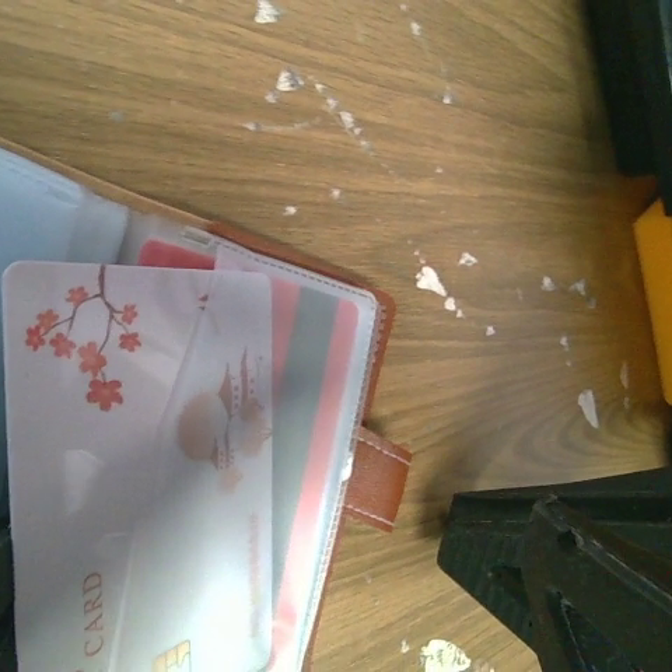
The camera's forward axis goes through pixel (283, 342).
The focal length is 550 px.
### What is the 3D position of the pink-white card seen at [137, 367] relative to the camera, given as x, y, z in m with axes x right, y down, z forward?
(-0.025, 0.004, 0.093)

